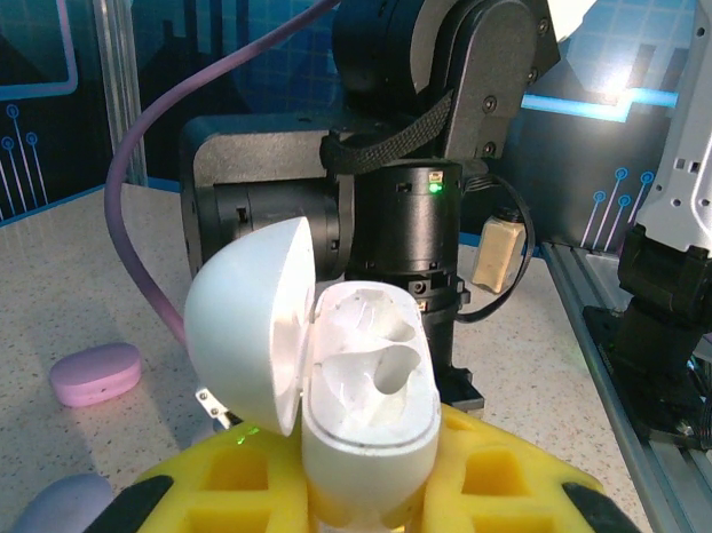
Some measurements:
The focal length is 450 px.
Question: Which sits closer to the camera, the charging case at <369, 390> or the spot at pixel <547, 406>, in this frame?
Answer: the charging case at <369, 390>

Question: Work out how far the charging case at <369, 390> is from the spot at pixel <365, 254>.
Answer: about 14.0 centimeters

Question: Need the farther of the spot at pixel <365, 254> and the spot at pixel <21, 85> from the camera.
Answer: the spot at pixel <21, 85>

